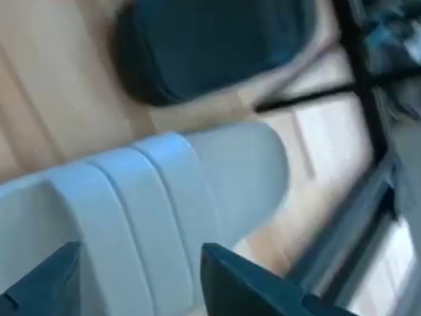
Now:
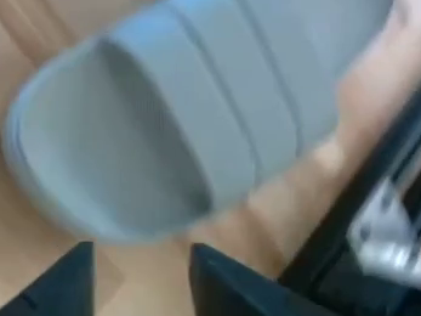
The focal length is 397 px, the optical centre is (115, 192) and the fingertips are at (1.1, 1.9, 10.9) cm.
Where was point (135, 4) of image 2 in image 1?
[108, 144]
